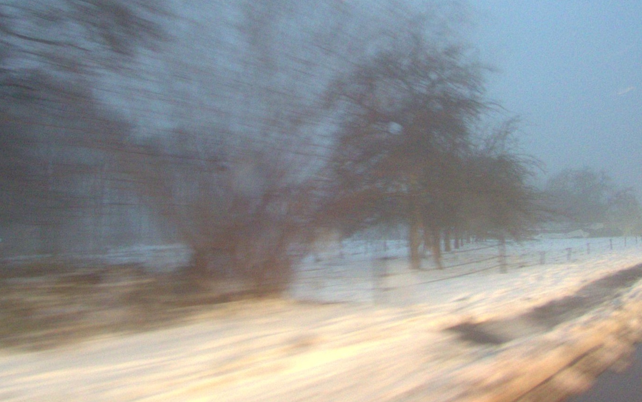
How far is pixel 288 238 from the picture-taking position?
672 centimetres

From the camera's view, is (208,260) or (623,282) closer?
(208,260)

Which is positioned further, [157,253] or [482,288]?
[482,288]

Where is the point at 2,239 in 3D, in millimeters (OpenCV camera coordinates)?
(-7420, 860, 10106)

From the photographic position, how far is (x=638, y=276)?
36.5 feet

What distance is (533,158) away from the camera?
21.9 meters

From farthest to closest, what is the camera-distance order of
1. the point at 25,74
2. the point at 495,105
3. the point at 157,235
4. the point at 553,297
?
the point at 495,105 → the point at 553,297 → the point at 157,235 → the point at 25,74

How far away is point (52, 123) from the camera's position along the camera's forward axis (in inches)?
150

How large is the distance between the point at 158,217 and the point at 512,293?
6262 millimetres

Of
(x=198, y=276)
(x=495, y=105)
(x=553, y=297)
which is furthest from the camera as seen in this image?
(x=495, y=105)

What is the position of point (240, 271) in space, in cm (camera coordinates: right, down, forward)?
(-112, 93, 633)

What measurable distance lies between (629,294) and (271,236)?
21.3 feet

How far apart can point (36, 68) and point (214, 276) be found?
11.8 feet

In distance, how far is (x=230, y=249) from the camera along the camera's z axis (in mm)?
6191

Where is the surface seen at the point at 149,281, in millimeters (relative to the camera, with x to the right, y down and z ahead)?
(-2437, 1099, 6378)

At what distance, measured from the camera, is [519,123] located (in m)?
22.7

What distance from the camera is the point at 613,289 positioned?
9304mm

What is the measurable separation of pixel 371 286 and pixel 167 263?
5402mm

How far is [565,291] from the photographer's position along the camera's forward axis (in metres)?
9.03

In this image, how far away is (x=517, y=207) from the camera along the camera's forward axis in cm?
1457

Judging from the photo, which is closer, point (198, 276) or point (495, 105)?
point (198, 276)

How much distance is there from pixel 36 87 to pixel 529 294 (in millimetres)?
7893

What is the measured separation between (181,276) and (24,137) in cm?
311
